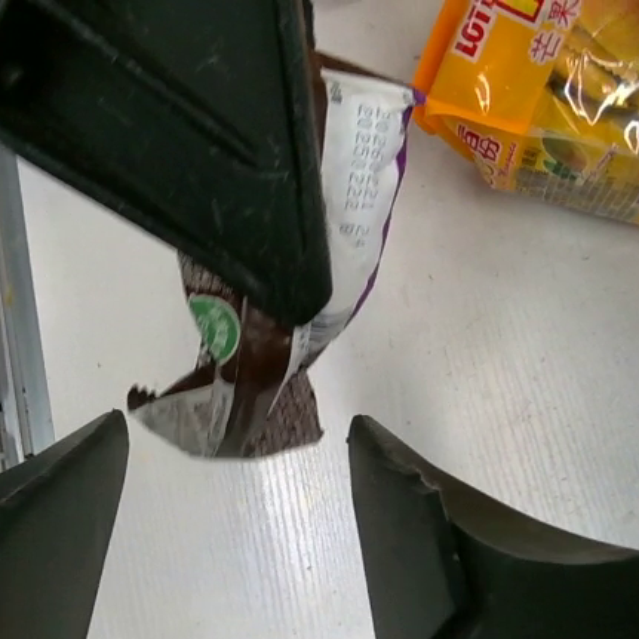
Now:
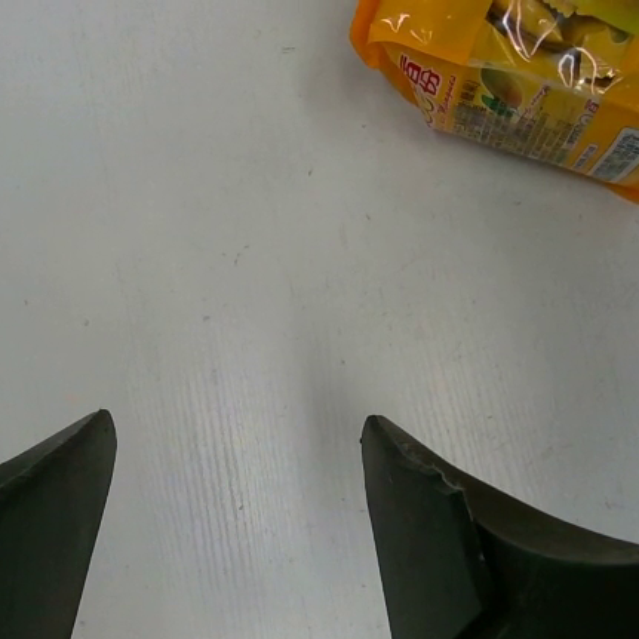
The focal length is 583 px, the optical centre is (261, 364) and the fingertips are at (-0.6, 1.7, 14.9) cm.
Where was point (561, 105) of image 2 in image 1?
[628, 168]
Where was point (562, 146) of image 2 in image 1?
[631, 205]
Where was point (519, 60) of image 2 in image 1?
[582, 125]
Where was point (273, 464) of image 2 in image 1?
[340, 526]
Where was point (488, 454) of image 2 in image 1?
[563, 517]
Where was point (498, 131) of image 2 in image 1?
[562, 192]
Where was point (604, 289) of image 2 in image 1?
out of view
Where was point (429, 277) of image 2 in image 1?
[495, 336]
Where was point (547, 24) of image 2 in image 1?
[611, 91]
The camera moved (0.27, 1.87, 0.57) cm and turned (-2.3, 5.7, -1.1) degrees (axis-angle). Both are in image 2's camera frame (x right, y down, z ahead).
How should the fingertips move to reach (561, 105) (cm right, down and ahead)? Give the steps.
Match in image 1: (628, 168)
Lens distortion: small
With the camera's turn undone = (628, 168) rotated by (2.3, -5.7, 1.1) degrees = (560, 160)
Parallax in y = 160 - 105 = 55 px
Pixels from centre = 160 - 364 = -204 px
Depth = (focal length × move down - pixels from centre × move ahead) / parallax = (583 × 1.87 - (-204) × 0.57) / 55 = (1090.21 - (-116.28)) / 55 = 1206.49 / 55 = 21.9 cm
Right of the camera ≈ 11.4 cm
Down from the camera ≈ -9.9 cm
From the fingertips = (right, down, depth) - fingertips = (11.4, -9.9, 21.9) - (-0.6, 1.7, 14.9) = (12.0, -11.6, 7.0) cm
Between the fingers? no
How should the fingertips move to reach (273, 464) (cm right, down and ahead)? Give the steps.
Match in image 1: (340, 526)
Lens distortion: small
With the camera's turn undone = (340, 526) rotated by (2.3, -5.7, 1.1) degrees = (278, 501)
Parallax in y = 501 - 464 = 37 px
Pixels from centre = 501 - 364 = 137 px
Depth = (focal length × move down - pixels from centre × move ahead) / parallax = (583 × 1.87 - 137 × 0.57) / 37 = (1090.21 - 78.09) / 37 = 1012.12 / 37 = 27.4 cm
Right of the camera = (x - centre x) × depth / focal length = (273 - 261) × 27.4 / 583 = 0.6 cm
Down from the camera = (y - centre y) × depth / focal length = (464 - 364) × 27.4 / 583 = 4.7 cm
From the fingertips = (right, down, depth) - fingertips = (0.6, 4.7, 27.4) - (-0.6, 1.7, 14.9) = (1.2, 3.0, 12.5) cm
Between the fingers? no
